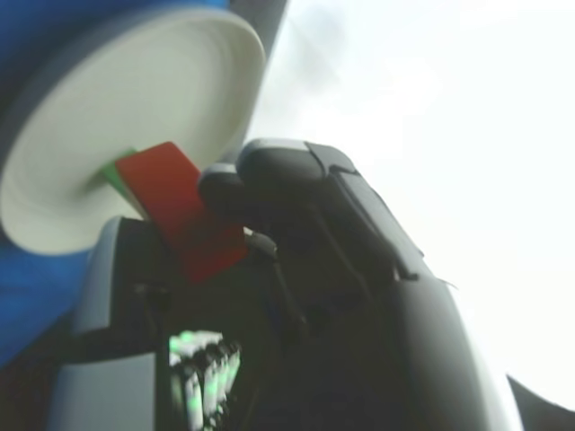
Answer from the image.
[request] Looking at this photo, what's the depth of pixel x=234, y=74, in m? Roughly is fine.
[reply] It's 0.22 metres away.
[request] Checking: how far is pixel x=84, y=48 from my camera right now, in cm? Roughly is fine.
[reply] About 11 centimetres.
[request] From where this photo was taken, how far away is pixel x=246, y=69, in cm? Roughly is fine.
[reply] 22 centimetres.
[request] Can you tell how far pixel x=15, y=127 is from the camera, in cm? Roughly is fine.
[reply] 11 centimetres or so.
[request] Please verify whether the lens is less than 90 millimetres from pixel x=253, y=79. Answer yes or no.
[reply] no
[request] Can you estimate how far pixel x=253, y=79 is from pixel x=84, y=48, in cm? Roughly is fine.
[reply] 13 centimetres or so.
